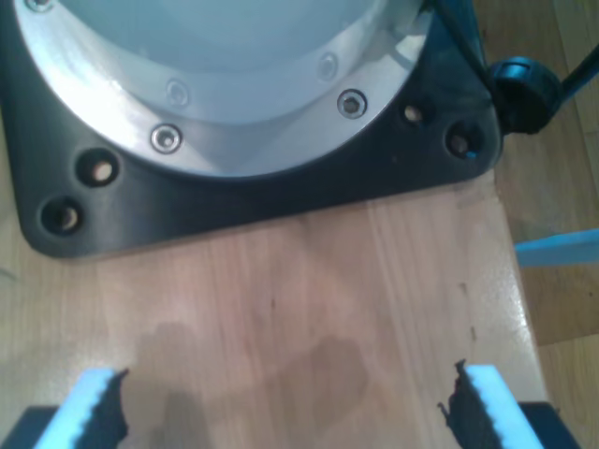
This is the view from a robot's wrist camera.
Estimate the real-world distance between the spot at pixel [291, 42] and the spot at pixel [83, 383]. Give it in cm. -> 7.9 centimeters
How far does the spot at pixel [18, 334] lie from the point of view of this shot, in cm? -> 16.8 centimeters
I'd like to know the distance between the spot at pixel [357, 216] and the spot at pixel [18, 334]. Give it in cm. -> 10.6 centimeters
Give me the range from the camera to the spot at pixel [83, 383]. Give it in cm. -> 11.7 centimeters
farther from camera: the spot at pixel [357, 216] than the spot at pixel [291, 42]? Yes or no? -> Yes
